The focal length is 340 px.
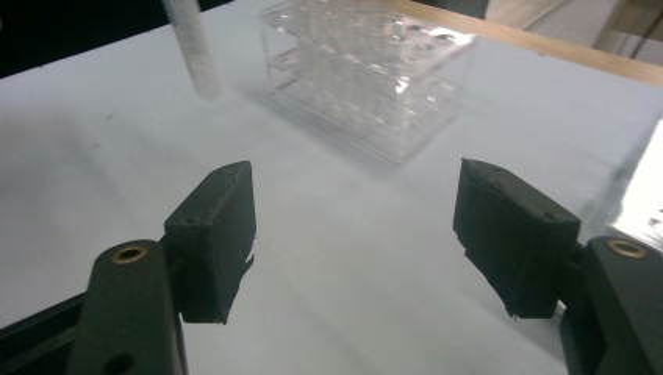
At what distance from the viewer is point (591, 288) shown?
6.3cm

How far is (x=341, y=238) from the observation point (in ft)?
0.698

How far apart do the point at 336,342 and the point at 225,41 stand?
0.371m

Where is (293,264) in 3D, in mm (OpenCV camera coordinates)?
(-22, 45, 201)

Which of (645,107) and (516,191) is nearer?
(516,191)

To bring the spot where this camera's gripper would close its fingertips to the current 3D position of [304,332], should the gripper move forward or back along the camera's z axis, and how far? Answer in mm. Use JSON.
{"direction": "forward", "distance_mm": 62}

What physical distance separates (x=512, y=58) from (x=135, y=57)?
417 millimetres

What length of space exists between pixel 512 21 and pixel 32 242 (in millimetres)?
2493

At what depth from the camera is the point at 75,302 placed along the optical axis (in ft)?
0.204

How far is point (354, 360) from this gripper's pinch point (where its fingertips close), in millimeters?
92

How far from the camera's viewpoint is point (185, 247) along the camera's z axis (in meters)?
0.071

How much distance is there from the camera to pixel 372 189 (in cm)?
23.9

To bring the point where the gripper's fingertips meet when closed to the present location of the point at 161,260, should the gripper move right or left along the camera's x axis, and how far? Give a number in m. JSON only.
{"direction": "left", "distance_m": 0.042}

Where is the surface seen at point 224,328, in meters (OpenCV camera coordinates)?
(-0.055, 0.073, 0.176)

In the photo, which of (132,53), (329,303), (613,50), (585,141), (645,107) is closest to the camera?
(329,303)

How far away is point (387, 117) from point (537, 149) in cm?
12.5

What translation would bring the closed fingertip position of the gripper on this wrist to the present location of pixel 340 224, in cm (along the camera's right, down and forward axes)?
(-0.3, 1.5, 10.8)

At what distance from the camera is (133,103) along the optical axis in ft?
1.046

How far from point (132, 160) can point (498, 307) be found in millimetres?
274

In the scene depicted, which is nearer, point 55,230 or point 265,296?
point 265,296

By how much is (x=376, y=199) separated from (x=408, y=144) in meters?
0.056

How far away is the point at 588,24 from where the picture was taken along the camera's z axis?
2.025 m

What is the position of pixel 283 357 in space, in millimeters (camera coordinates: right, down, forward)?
(-23, 83, 166)

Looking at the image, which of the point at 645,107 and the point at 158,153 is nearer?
the point at 158,153

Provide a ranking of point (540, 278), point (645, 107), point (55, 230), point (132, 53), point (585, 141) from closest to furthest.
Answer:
point (540, 278), point (55, 230), point (585, 141), point (645, 107), point (132, 53)

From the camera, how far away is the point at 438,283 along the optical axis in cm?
19.1

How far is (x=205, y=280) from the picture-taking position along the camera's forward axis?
0.073 metres
